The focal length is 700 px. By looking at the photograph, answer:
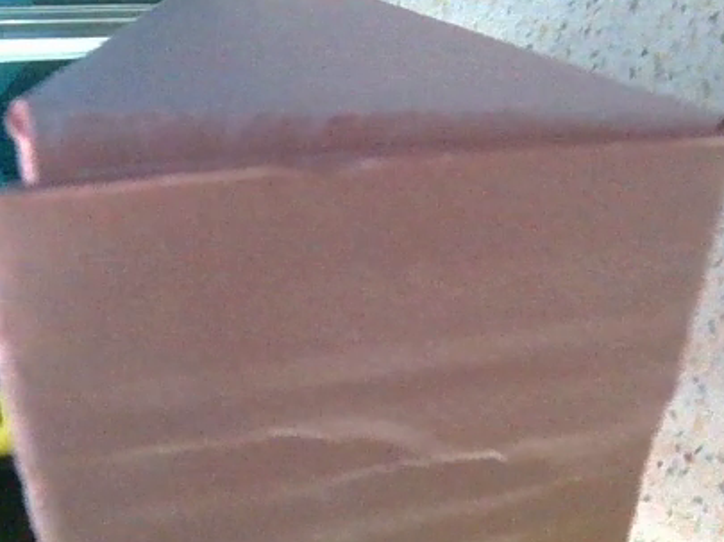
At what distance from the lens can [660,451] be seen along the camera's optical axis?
200 millimetres

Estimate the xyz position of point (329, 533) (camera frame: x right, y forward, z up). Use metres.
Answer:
(-0.002, 0.049, -0.019)

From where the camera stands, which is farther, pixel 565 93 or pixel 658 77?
pixel 658 77

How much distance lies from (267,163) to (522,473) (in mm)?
29

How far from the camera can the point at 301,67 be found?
0.054 metres

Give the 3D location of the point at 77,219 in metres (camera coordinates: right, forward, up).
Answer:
(-0.015, 0.037, 0.003)

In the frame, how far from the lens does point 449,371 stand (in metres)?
0.046

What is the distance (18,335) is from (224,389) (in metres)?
0.012

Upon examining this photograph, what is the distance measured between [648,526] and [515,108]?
202mm

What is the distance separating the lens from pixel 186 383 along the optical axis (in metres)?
0.042

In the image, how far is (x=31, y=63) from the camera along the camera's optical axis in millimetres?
743

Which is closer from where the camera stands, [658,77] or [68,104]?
[68,104]

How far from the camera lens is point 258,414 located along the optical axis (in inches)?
1.73

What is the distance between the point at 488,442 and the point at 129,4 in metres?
0.802

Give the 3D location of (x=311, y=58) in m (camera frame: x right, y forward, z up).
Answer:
(-0.004, 0.058, 0.017)

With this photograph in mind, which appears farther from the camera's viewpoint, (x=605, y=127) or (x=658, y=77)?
(x=658, y=77)

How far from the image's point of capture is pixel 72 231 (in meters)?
0.038

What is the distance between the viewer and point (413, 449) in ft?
0.157

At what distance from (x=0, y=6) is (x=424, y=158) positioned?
0.798 m

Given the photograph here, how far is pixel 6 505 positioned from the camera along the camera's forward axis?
25.6 centimetres
